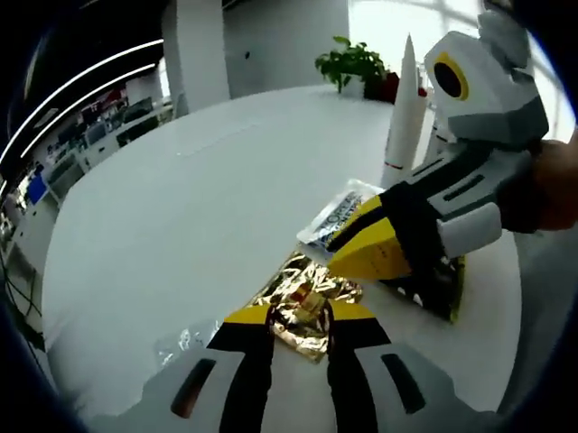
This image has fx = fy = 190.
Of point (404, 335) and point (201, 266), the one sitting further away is point (201, 266).
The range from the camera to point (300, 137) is 351 millimetres.
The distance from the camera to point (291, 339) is 106 millimetres.
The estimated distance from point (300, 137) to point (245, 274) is 291 millimetres.
